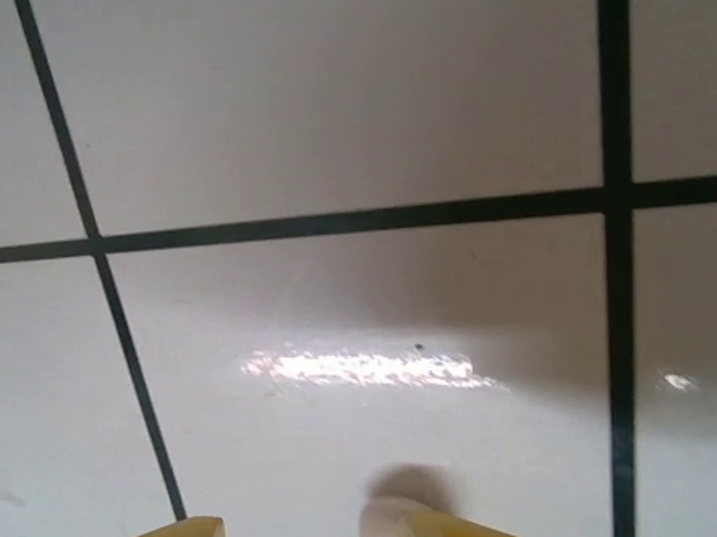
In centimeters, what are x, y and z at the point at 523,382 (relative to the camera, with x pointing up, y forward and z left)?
(-2.0, 11.3, -2.8)

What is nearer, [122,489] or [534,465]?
[534,465]

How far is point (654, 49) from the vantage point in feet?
0.298

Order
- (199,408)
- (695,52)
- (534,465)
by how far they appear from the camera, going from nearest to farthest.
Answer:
1. (695,52)
2. (534,465)
3. (199,408)

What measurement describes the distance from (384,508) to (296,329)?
43 millimetres

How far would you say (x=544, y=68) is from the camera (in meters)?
0.096

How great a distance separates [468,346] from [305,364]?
0.106 ft

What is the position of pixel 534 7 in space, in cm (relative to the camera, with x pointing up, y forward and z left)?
(3.6, 9.3, -2.4)

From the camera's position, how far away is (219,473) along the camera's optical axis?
0.143 m

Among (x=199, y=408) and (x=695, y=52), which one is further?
(x=199, y=408)

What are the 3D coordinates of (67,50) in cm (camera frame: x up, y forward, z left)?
(4.1, 11.9, 5.5)

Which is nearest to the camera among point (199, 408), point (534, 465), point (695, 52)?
point (695, 52)

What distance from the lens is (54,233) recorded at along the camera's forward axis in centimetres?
13.5

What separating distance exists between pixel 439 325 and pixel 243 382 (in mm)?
45

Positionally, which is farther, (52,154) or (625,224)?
(52,154)

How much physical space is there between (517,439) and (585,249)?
37 mm

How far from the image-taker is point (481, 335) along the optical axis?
112 millimetres

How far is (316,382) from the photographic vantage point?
0.414 ft

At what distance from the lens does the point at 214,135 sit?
11.5 cm

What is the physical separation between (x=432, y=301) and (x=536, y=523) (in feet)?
0.158

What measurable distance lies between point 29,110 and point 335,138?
0.217ft

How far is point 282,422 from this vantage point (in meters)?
0.133

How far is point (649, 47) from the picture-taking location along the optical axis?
0.298 feet
